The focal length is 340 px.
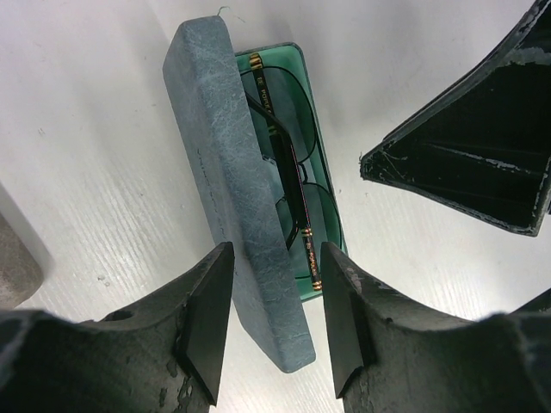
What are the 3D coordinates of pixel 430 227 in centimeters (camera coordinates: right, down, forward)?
(11.6, 1.7, 25.8)

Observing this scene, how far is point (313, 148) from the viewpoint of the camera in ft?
0.677

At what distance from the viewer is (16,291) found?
6.59 inches

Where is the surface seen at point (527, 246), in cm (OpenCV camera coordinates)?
(21.2, 3.5, 28.6)

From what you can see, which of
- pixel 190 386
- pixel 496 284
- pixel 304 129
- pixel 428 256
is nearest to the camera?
pixel 190 386

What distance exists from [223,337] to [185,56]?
0.105 m

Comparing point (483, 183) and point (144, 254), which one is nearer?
point (483, 183)

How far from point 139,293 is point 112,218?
0.051m

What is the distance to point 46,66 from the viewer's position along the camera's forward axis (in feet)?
0.599

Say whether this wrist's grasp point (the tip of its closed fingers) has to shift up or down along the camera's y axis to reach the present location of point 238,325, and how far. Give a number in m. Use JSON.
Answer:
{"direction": "down", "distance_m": 0.064}

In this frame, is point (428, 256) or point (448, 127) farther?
point (428, 256)

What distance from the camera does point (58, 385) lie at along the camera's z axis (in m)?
0.037

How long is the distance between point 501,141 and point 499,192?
0.065 ft

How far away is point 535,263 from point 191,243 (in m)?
0.291

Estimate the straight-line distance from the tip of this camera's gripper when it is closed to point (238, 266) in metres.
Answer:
0.026

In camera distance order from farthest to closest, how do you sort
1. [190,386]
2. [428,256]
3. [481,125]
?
1. [428,256]
2. [481,125]
3. [190,386]

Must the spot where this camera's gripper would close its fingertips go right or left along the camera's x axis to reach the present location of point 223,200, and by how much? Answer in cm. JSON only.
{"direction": "left", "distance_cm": 2.3}

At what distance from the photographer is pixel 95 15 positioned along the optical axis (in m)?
0.185

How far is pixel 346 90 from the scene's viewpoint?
0.226m

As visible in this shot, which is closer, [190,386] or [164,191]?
[190,386]

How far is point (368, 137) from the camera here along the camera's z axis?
0.234 metres

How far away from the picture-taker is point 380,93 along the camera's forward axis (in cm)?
23.2

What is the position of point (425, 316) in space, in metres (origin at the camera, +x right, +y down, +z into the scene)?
(0.030, 0.023, 0.070)

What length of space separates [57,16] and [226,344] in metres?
0.222

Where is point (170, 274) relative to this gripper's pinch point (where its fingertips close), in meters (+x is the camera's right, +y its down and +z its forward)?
(-0.068, 0.025, 0.066)

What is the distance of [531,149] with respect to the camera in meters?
0.117

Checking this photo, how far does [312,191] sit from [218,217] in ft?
0.212
